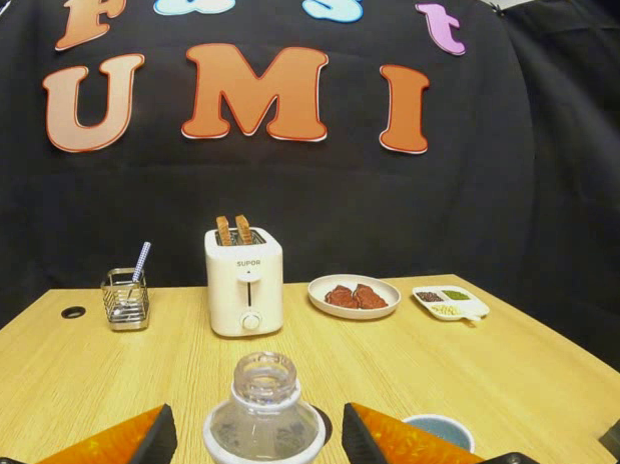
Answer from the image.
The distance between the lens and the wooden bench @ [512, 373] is 0.413 m.
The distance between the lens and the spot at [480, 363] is 0.448 m.
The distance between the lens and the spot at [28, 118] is 0.554 m.
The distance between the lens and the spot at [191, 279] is 0.738 m.
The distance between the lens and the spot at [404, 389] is 0.384 m.
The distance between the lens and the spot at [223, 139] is 0.700 m.
